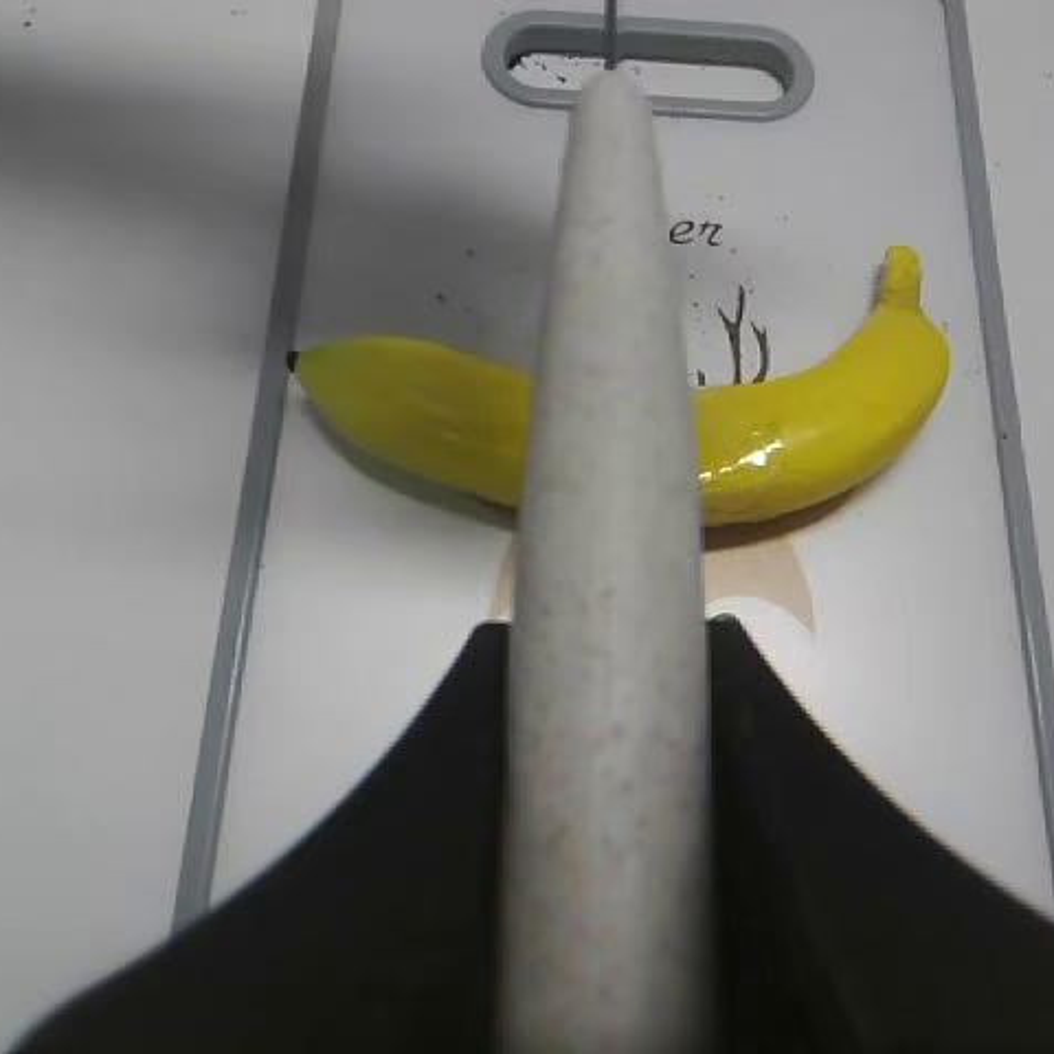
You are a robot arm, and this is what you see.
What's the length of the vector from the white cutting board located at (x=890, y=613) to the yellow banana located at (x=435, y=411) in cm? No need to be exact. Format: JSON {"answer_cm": 13}
